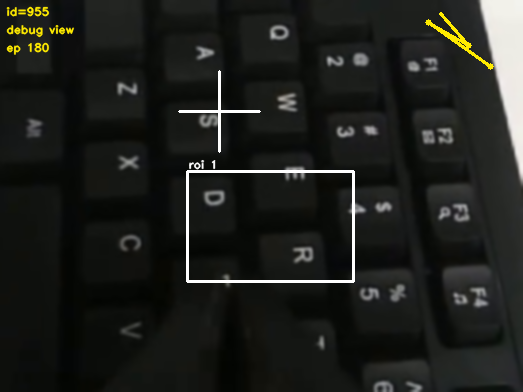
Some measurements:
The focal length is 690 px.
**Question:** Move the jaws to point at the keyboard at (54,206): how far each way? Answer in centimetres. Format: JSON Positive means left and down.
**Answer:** {"left_cm": 3.8, "down_cm": -1.1}

